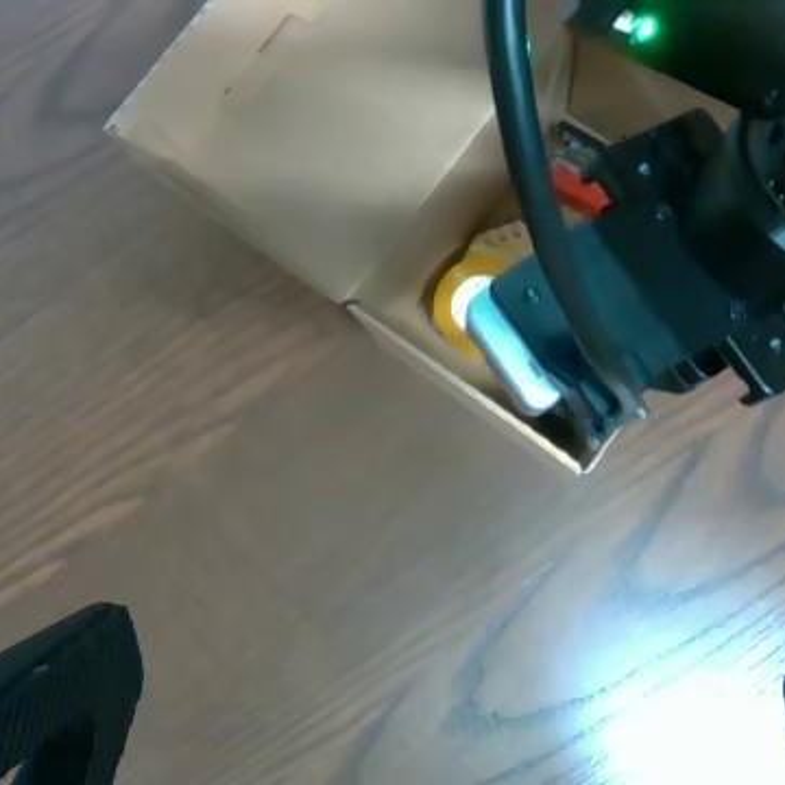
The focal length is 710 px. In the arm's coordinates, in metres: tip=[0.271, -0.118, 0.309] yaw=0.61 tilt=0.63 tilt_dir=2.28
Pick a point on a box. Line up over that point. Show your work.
Box: at (308, 112)
Spot straight below the gripper: (490, 546)
Gap right in the image ≈ -0.091 m
Gap up in the image ≈ 0.216 m
Image right, in the arm's axes = (cos(yaw), sin(yaw)) = (cos(0.61), sin(0.61)) = (0.820, 0.573)
Image up, in the arm's axes = (-sin(yaw), cos(yaw)) = (-0.573, 0.820)
Move = gap right × image right + gap up × image up = -0.091 × (0.820, 0.573) + 0.216 × (-0.573, 0.820) = (-0.198, 0.125) m
Target = tip + move = (0.271, -0.118) + (-0.198, 0.125) = (0.073, 0.007) m
Length of the move = √((-0.198)² + 0.125²) = 0.234 m
Already lined up (within 0.02 m)? 0.234 ≥ 0.02, so no
